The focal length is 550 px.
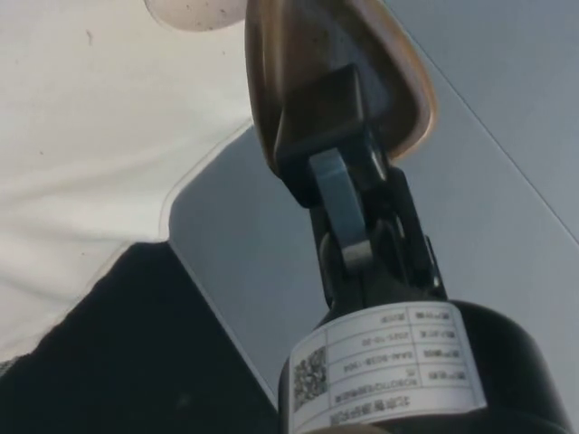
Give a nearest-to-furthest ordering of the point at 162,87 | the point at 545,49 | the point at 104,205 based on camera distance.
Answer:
1. the point at 162,87
2. the point at 104,205
3. the point at 545,49

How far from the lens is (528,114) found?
1156 millimetres

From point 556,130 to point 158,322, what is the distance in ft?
3.359

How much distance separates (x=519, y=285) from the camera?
3.958 ft

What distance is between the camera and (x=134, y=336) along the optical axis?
137.5cm

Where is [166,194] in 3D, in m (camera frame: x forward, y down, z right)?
(0.660, -0.038, -0.150)

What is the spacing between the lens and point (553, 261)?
117.3 cm

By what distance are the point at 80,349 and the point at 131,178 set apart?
35.10 inches

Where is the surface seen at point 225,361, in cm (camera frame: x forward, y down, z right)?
(144.5, 35.3, -17.2)

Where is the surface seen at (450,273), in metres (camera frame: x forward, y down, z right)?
(1.268, 0.107, 0.367)

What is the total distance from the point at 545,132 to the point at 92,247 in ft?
3.045

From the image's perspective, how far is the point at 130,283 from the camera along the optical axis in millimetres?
1415

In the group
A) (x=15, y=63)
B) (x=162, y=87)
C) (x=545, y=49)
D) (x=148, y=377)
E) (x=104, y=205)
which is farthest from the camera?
(x=148, y=377)

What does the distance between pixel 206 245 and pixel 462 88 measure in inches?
28.83

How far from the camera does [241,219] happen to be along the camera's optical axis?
1380 mm

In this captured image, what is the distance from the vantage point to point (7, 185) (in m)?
0.440

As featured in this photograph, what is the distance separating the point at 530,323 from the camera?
1.208 meters

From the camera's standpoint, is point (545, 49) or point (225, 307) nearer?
point (545, 49)

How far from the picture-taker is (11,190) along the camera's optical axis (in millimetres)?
448

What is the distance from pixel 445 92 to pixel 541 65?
0.194 meters

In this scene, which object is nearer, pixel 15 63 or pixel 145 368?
pixel 15 63

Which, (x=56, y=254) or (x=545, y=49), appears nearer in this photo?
(x=56, y=254)

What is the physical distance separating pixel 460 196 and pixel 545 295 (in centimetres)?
27.5
